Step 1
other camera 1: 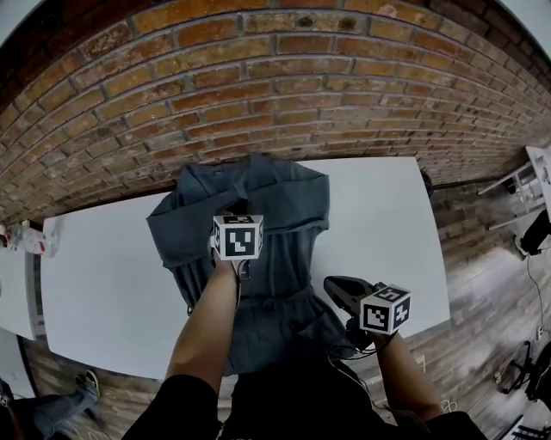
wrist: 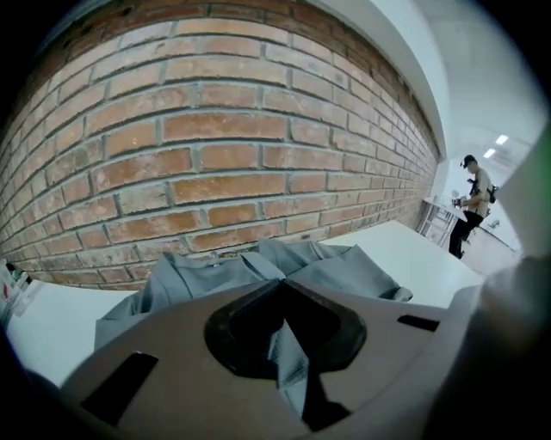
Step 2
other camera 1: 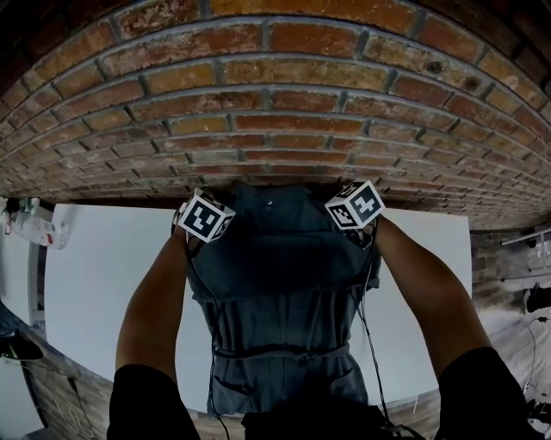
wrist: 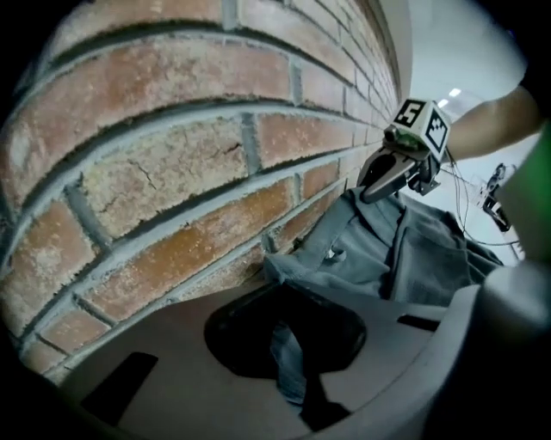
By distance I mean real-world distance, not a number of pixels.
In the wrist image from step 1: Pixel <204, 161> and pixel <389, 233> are 0.573 m apart.
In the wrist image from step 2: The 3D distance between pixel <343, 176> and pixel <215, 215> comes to 0.262 m.
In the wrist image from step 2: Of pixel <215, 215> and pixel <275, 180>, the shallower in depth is pixel <215, 215>.
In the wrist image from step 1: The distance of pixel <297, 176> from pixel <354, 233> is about 0.255 m.
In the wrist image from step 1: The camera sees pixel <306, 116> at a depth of 0.241 m.
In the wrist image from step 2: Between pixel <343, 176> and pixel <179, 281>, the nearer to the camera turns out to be pixel <179, 281>.
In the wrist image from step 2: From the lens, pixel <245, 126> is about 0.082 m away.
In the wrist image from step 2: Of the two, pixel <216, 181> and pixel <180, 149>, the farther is pixel <216, 181>.
